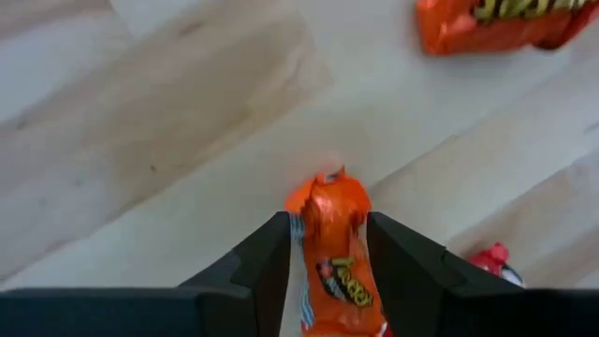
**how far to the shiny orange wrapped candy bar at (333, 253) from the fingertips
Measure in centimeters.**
Close to 1.1 centimeters.

